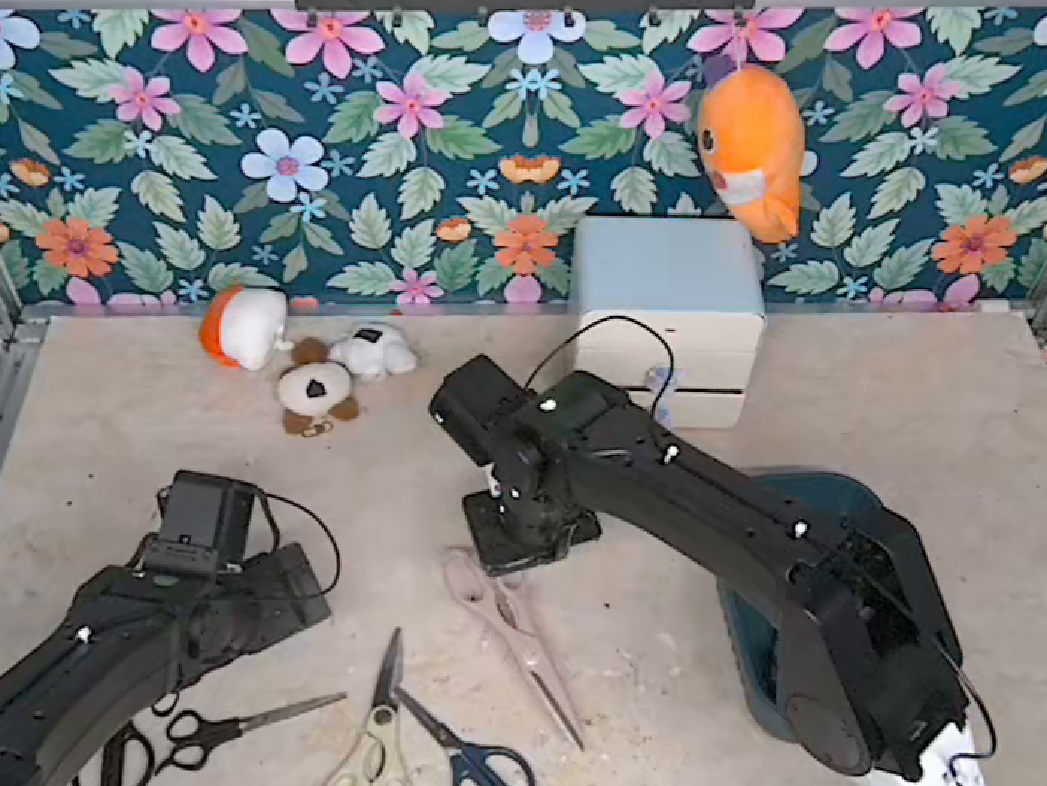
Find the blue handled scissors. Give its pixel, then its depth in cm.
(488, 782), 89.3 cm
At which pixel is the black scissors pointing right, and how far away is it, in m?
(188, 736), 0.914 m
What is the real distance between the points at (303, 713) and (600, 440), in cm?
40.3
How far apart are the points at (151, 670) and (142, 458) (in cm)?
52.3
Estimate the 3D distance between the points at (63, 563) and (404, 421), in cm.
35.9
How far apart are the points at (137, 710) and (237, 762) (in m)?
0.32
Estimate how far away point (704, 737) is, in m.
0.92
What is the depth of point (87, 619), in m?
0.62
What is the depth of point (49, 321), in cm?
122.5
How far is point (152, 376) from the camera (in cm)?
118.3
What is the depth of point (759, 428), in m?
1.13
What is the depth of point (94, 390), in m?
1.16
